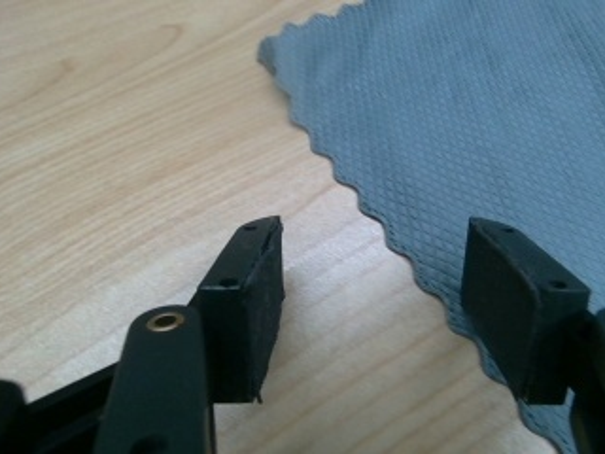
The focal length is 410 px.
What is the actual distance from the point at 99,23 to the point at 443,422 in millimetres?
186

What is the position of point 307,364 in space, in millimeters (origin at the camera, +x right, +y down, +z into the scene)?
(1, 34, 102)

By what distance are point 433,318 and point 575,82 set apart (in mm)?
107

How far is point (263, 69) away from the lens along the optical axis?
15.3cm

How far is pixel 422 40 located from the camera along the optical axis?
6.15 inches

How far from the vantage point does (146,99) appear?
0.148 m

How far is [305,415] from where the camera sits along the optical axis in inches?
3.79

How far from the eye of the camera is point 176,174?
5.18 inches

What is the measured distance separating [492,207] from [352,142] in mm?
48

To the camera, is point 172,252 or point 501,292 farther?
point 172,252

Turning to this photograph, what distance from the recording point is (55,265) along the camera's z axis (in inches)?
4.68

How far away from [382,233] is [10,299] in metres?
0.102

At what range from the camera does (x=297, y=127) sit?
0.138 metres

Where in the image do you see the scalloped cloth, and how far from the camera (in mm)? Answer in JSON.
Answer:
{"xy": [549, 122], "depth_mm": 133}

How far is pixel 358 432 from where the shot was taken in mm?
94

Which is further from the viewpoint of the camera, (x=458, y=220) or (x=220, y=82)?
(x=220, y=82)

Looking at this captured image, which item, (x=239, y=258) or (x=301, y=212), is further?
(x=301, y=212)

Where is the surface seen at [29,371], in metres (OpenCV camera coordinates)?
(-0.067, 0.035, 0.105)
